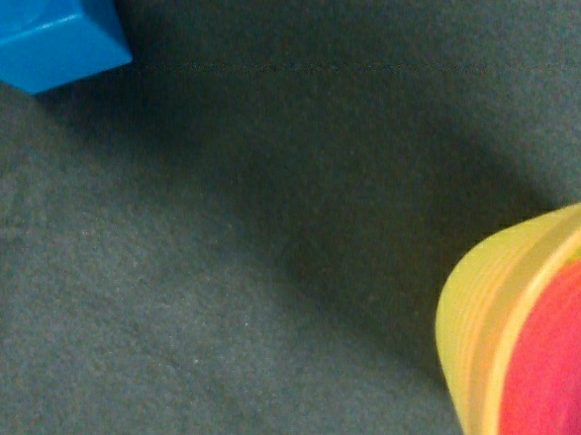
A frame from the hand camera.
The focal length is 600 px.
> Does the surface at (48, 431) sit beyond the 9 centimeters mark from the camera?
Yes
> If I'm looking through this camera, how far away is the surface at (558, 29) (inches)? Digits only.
6.5
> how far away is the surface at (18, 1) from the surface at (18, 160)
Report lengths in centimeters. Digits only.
5.7
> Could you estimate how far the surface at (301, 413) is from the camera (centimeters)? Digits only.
16.9
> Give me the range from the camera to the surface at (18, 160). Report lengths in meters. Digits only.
0.171
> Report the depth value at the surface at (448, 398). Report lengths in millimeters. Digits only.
167
